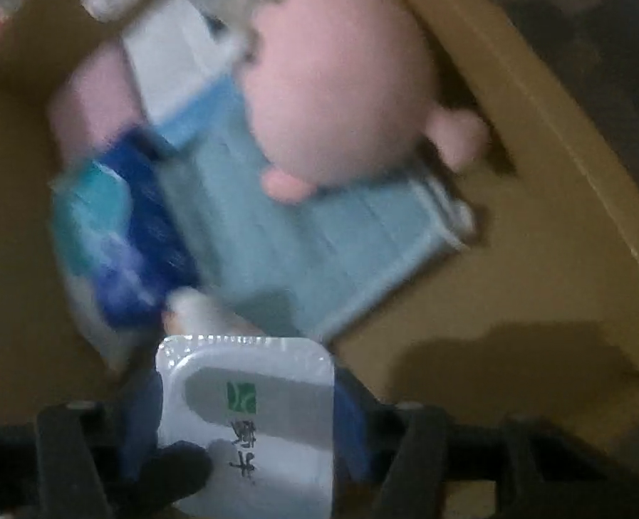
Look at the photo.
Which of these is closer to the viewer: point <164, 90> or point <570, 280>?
Point <570, 280>
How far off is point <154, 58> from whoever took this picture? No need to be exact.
35 centimeters
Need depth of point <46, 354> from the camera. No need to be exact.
26 centimeters
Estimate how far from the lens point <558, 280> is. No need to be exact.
22 centimeters
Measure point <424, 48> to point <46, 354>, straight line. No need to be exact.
25 centimeters
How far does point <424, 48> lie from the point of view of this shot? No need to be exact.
22 centimeters
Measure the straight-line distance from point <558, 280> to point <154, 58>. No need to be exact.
30 centimeters
